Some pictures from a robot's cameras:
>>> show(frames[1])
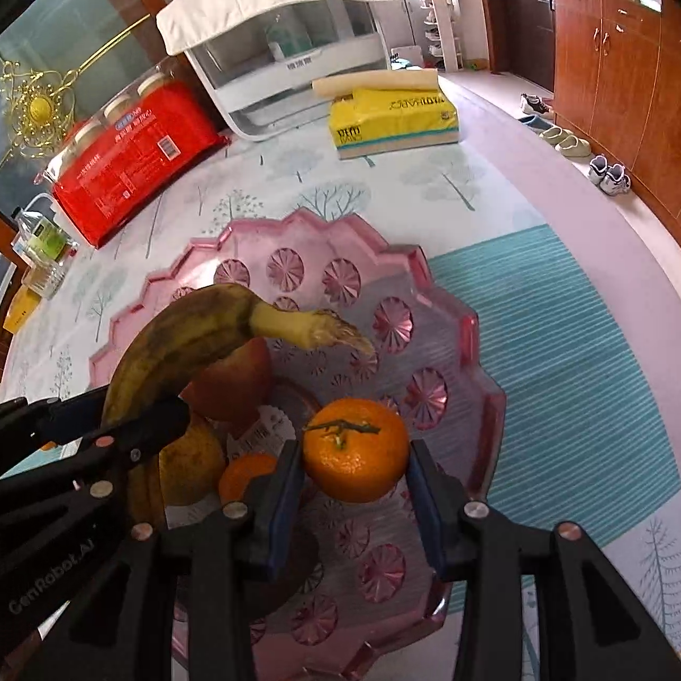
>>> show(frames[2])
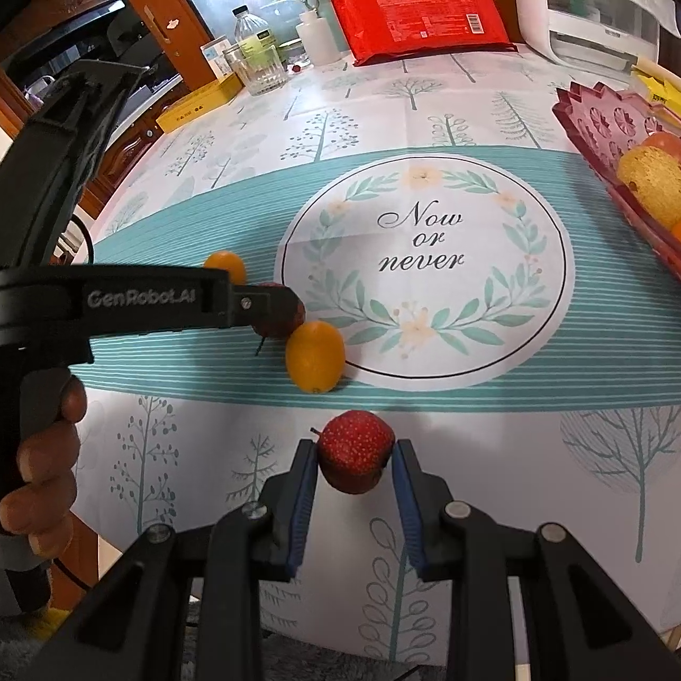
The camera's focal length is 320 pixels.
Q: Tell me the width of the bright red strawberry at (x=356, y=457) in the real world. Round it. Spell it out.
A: three centimetres
